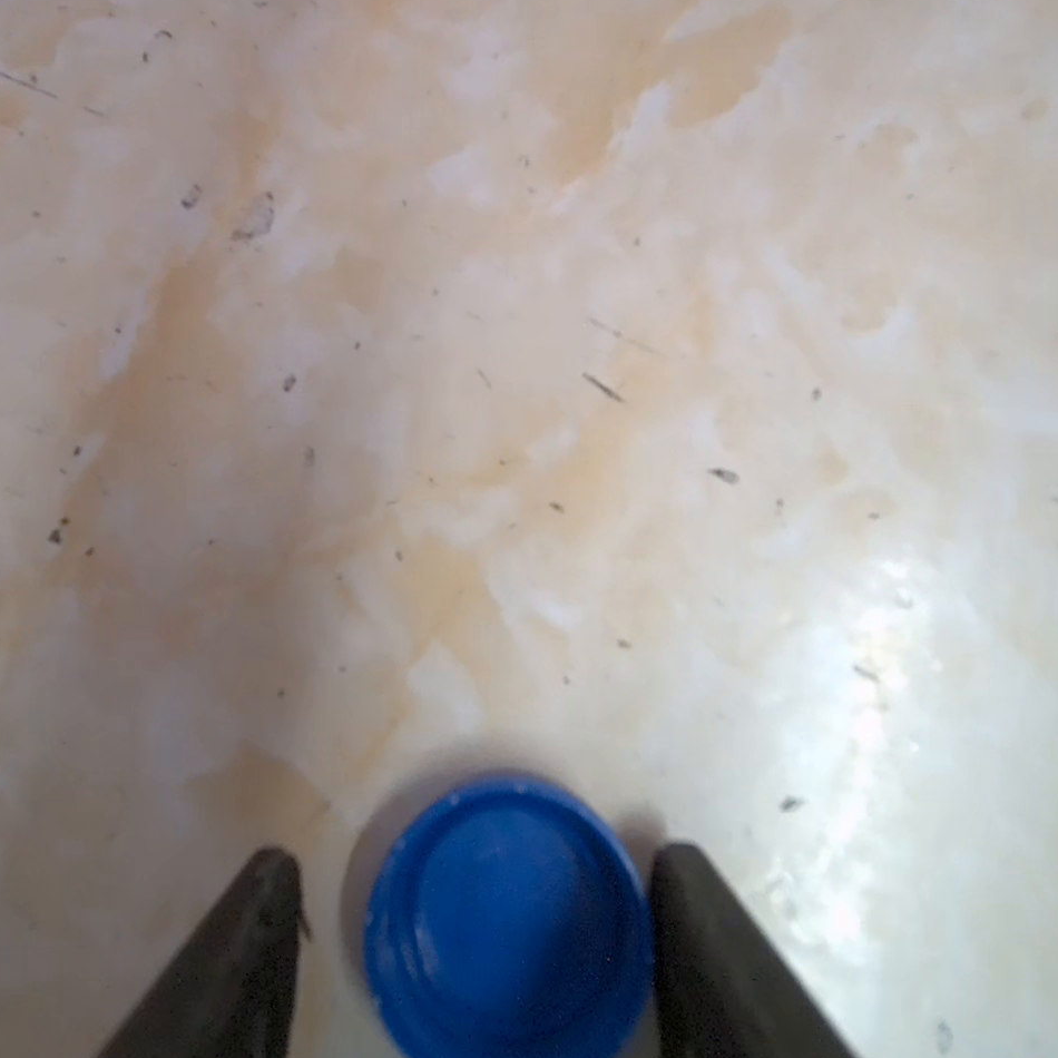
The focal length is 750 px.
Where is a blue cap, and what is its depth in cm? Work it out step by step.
Location: (510, 958)
Edges: (403, 1050), (615, 838)
Apparent size = sqrt((615 - 403)^2 + (1050 - 838)^2) = 300 px
True size ≈ 3.3 cm
Depth = focal length * true size / apparent size = 750 * 3.3 / 300 = 8.2 cm
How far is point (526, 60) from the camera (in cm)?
12.7
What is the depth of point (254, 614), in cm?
10.8
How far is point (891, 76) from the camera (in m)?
0.119
